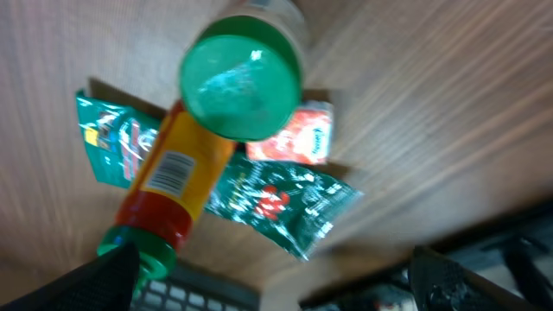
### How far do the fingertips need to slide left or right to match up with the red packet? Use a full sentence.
For the fingers to line up with the red packet, the hand should shift 2 cm right.

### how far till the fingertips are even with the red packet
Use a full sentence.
Along the gripper's pointing direction, the red packet lies ahead of the fingertips by 15 cm.

